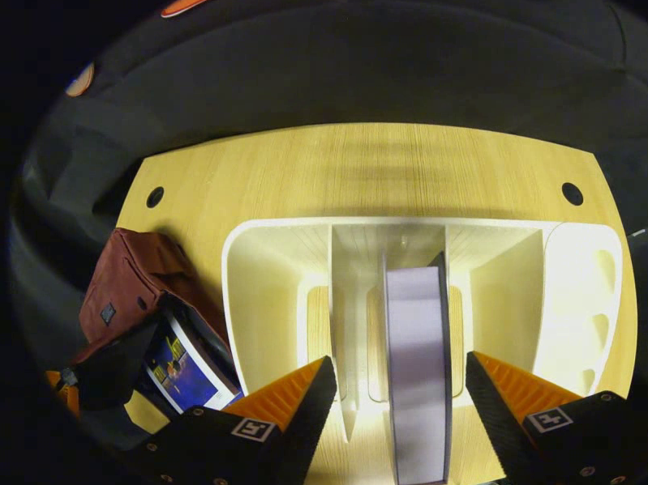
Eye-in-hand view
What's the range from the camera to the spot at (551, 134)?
29.7 cm
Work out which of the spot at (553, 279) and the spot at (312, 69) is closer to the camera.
The spot at (553, 279)
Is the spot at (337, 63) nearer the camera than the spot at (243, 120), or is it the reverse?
The spot at (337, 63)
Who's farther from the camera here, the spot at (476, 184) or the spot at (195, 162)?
The spot at (195, 162)
